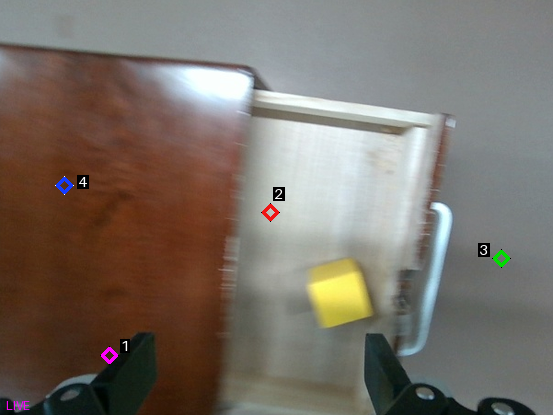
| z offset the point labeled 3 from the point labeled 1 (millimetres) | 145 |
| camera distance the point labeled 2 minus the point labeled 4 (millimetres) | 81 |
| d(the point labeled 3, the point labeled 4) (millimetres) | 531 |
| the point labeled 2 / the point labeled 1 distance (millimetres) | 212 |
